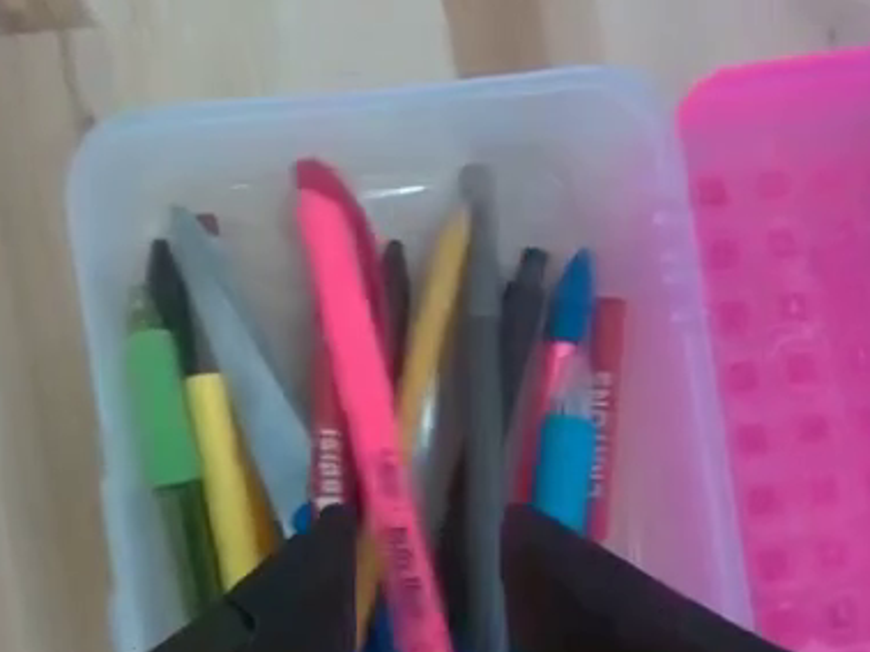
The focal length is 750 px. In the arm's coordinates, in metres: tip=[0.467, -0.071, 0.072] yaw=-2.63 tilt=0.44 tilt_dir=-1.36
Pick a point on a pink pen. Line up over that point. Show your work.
Pink pen: at (360, 367)
Where the gripper would land: (372, 506)
Offset right in the image ≈ -0.002 m
Offset up in the image ≈ 0.030 m
Image right, in the arm's axes = (cos(yaw), sin(yaw)) = (cos(-2.63), sin(-2.63)) = (-0.872, -0.490)
Image up, in the arm's axes = (-sin(yaw), cos(yaw)) = (0.490, -0.872)
Move = offset right × image right + offset up × image up = -0.002 × (-0.872, -0.490) + 0.030 × (0.490, -0.872) = (0.016, -0.025) m
New position = tip + move = (0.467, -0.071) + (0.016, -0.025) = (0.483, -0.096) m
Distance to move = √(0.016² + (-0.025)²) = 0.030 m
Lined up already (within 0.02 m)? 0.030 ≥ 0.02, so no
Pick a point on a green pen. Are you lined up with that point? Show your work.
Green pen: at (155, 376)
Where the gripper would land: (372, 506)
Offset right in the image ≈ -0.047 m
Offset up in the image ≈ 0.027 m
Image right, in the arm's axes = (cos(yaw), sin(yaw)) = (cos(-2.63), sin(-2.63)) = (-0.872, -0.490)
Image up, in the arm's axes = (-sin(yaw), cos(yaw)) = (0.490, -0.872)
Move = offset right × image right + offset up × image up = -0.047 × (-0.872, -0.490) + 0.027 × (0.490, -0.872) = (0.054, -0.001) m
New position = tip + move = (0.467, -0.071) + (0.054, -0.001) = (0.521, -0.072) m
Distance to move = √(0.054² + (-0.001)²) = 0.054 m
Lined up (within 0.02 m)? 0.054 ≥ 0.02, so no
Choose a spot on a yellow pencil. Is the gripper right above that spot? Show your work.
Yellow pencil: at (445, 263)
Where the gripper would land: (372, 506)
Offset right in the image ≈ 0.019 m
Offset up in the image ≈ 0.057 m
Image right, in the arm's axes = (cos(yaw), sin(yaw)) = (cos(-2.63), sin(-2.63)) = (-0.872, -0.490)
Image up, in the arm's axes = (-sin(yaw), cos(yaw)) = (0.490, -0.872)
Move = offset right × image right + offset up × image up = 0.019 × (-0.872, -0.490) + 0.057 × (0.490, -0.872) = (0.011, -0.059) m
New position = tip + move = (0.467, -0.071) + (0.011, -0.059) = (0.478, -0.130) m
Distance to move = √(0.011² + (-0.059)²) = 0.060 m
Lined up (within 0.02 m)? 0.060 ≥ 0.02, so no
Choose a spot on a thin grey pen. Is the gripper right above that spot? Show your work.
Thin grey pen: at (277, 438)
Where the gripper would land: (372, 506)
Offset right in the image ≈ -0.019 m
Offset up in the image ≈ 0.014 m
Image right, in the arm's axes = (cos(yaw), sin(yaw)) = (cos(-2.63), sin(-2.63)) = (-0.872, -0.490)
Image up, in the arm's axes = (-sin(yaw), cos(yaw)) = (0.490, -0.872)
Move = offset right × image right + offset up × image up = -0.019 × (-0.872, -0.490) + 0.014 × (0.490, -0.872) = (0.023, -0.003) m
New position = tip + move = (0.467, -0.071) + (0.023, -0.003) = (0.490, -0.074) m
Distance to move = √(0.023² + (-0.003)²) = 0.023 m
Lined up (within 0.02 m)? 0.023 ≥ 0.02, so no
